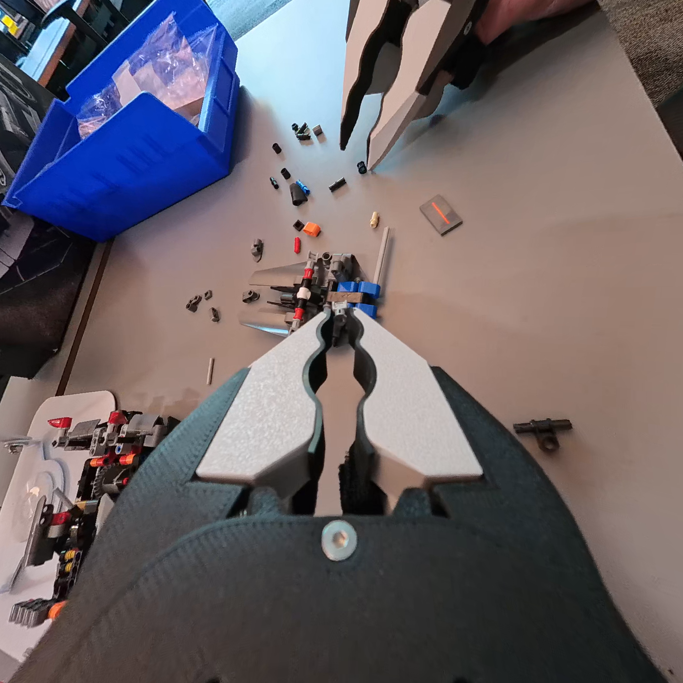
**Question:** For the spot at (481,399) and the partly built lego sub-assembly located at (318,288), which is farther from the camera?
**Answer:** partly built lego sub-assembly located at (318,288)

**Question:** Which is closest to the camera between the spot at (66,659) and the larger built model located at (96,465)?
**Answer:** spot at (66,659)

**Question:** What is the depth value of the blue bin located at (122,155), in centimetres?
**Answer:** 31.0

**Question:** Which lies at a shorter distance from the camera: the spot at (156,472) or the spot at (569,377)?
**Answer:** spot at (156,472)

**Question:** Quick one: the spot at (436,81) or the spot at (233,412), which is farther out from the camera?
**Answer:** spot at (436,81)

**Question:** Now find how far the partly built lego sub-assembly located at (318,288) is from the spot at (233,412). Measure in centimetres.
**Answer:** 15.3

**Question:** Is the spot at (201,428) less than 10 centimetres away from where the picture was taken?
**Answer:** Yes

